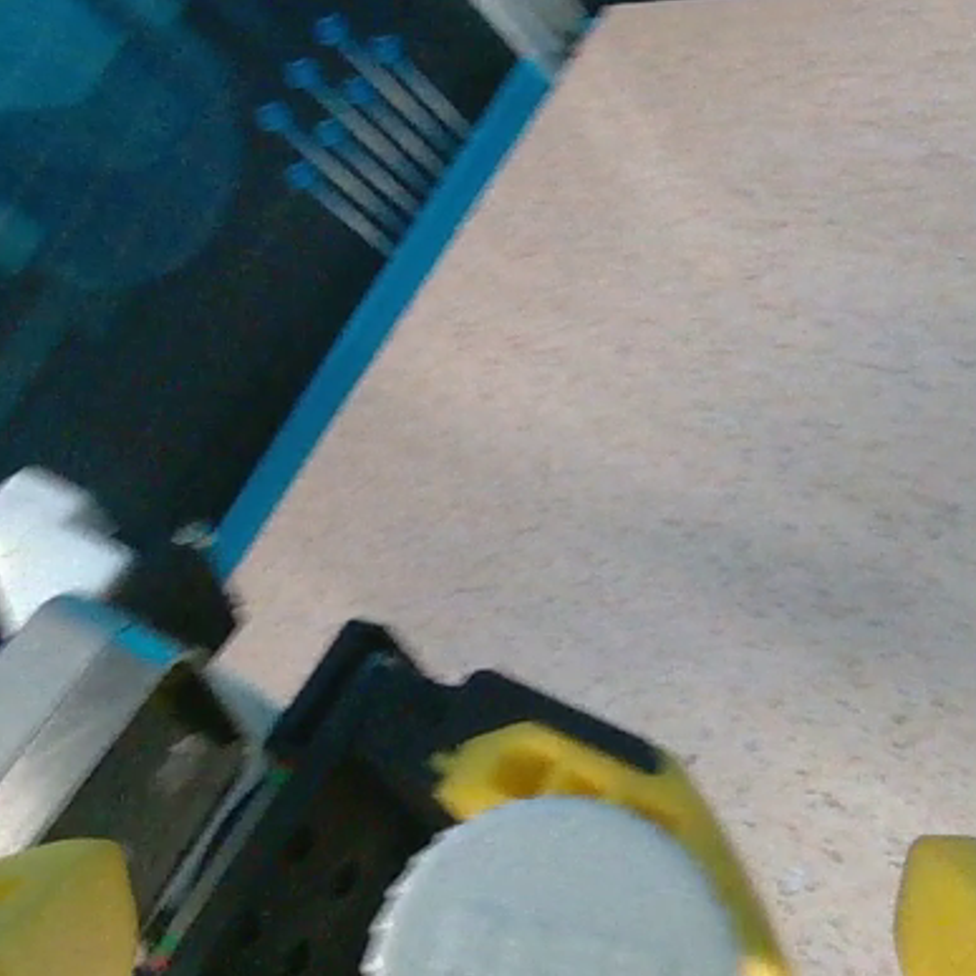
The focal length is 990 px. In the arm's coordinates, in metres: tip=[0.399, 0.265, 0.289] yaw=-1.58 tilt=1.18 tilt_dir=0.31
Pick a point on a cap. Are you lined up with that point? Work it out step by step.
Cap: pixel (558, 969)
Where the gripper would land if lowered straight down: (629, 928)
Error right in the picture ~ -0.007 m
Error up in the picture ~ -0.004 m
Picture right, in the arm's axes = (cos(yaw), sin(yaw)) = (cos(-1.58), sin(-1.58)) = (-0.009, -1.000)
Picture up, in the arm's axes = (-sin(yaw), cos(yaw)) = (1.000, -0.009)
Move = error right * picture right + error up * picture up = -0.007 * (-0.009, -1.000) + (-0.004) * (1.000, -0.009) = (-0.004, 0.007) m
Target = tip + move = (0.399, 0.265) + (-0.004, 0.007) = (0.395, 0.272) m
Distance to move = sqrt((-0.004)**2 + 0.007**2) = 0.008 m
Lined up (within 0.02 m)? 0.008 < 0.02, so yes
